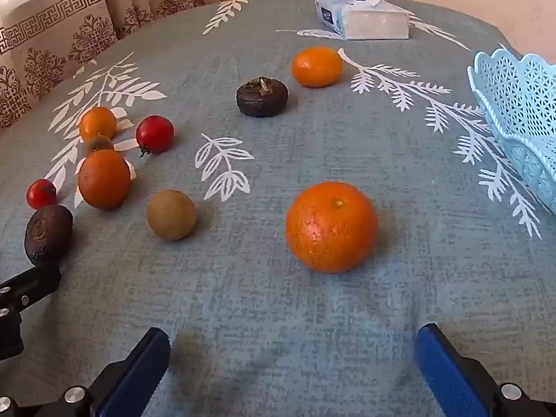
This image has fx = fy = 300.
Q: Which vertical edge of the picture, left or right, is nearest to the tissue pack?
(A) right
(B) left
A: A
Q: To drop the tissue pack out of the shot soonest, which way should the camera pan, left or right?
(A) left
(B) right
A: A
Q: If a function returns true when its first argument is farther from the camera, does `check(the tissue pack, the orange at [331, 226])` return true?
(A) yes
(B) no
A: A
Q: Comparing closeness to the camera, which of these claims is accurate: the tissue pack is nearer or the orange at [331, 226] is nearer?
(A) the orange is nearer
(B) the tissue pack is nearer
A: A
